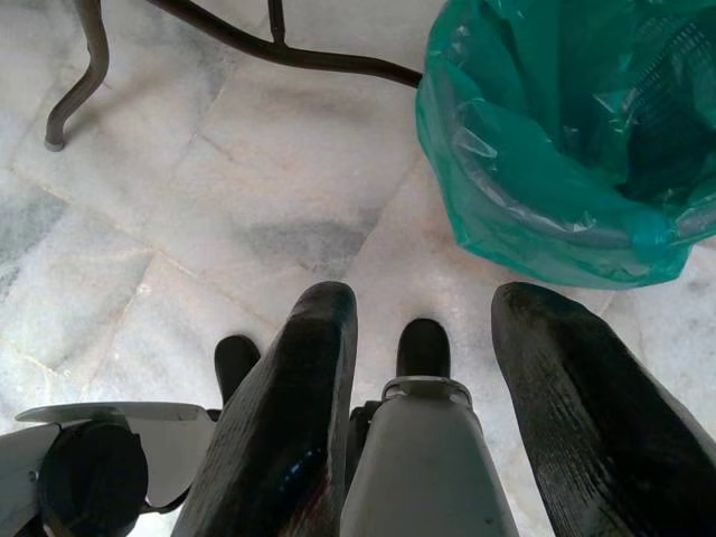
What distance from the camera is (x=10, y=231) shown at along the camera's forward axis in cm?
73.1

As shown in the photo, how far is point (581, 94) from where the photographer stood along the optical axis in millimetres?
490

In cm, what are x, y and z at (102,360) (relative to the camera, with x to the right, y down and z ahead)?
(-39.5, 14.8, 68.5)

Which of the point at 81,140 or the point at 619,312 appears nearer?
the point at 619,312

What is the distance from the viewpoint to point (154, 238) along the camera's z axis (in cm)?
69.1

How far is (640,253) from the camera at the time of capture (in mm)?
363

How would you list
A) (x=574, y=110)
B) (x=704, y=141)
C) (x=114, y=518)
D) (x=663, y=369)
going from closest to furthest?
(x=114, y=518) → (x=704, y=141) → (x=574, y=110) → (x=663, y=369)

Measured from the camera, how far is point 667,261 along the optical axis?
0.388m

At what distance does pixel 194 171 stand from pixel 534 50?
51.0 cm

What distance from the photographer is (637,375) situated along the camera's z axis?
62mm

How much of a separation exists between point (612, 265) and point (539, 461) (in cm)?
35.1

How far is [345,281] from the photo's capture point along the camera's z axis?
2.123 ft

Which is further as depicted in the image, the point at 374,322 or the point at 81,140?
the point at 81,140

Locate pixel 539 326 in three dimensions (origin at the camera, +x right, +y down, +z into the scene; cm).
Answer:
(3.1, 1.1, 7.7)

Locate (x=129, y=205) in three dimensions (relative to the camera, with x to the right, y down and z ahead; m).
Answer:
(-0.363, -0.093, 0.703)

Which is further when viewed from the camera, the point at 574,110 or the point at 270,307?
the point at 270,307

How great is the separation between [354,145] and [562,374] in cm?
62.6

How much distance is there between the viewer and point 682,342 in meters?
0.593

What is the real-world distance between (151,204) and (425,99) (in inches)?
19.28

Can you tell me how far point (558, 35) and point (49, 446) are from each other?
0.525 metres

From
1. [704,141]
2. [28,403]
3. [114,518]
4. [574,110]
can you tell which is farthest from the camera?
[28,403]

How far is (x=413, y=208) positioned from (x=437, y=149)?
24.7cm

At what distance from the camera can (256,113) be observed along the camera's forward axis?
68.7 cm
